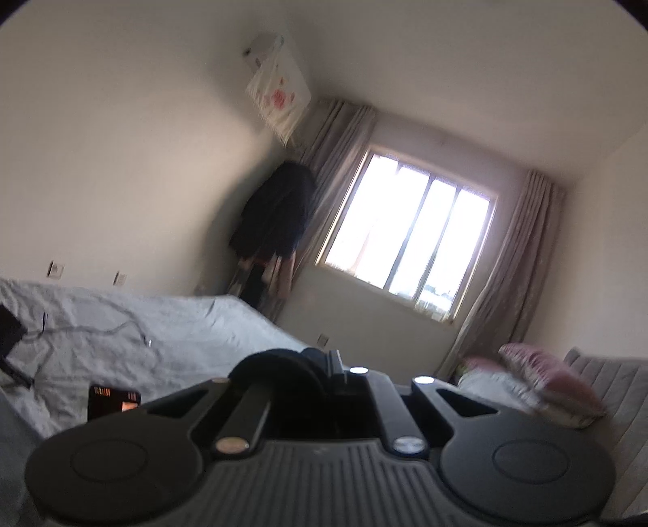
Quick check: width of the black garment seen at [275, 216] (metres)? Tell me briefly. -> Just about 0.54 metres.
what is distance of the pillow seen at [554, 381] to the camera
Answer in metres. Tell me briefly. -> I'd say 0.84 metres.
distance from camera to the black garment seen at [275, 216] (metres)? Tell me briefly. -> The black garment seen at [275, 216] sits about 2.42 metres away.
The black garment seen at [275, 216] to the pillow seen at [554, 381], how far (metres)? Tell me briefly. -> That's roughly 2.21 metres.
